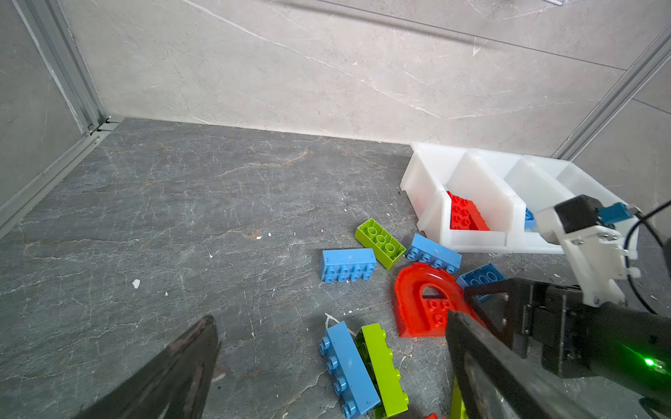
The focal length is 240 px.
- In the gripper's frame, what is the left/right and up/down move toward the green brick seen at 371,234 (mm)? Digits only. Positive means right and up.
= [53, -99]
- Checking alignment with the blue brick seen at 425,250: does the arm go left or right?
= right
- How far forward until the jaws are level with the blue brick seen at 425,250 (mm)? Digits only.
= 181
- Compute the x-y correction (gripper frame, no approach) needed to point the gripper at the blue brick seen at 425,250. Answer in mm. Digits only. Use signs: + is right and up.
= [119, -106]
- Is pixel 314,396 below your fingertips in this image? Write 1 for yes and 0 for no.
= 1
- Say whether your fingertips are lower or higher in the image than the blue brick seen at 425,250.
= lower
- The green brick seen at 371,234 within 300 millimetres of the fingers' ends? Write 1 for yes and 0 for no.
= 1
